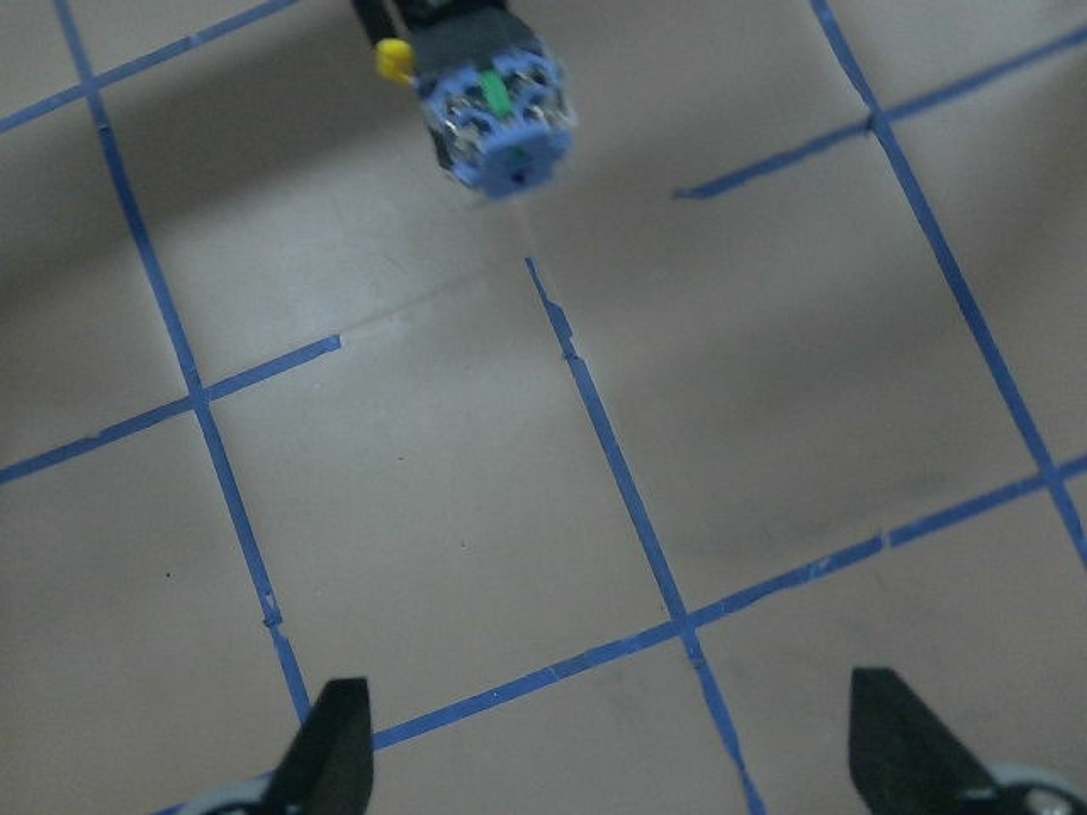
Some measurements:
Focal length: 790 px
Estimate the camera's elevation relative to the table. 501 mm
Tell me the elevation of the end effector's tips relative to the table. 335 mm
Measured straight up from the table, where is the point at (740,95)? 0 mm
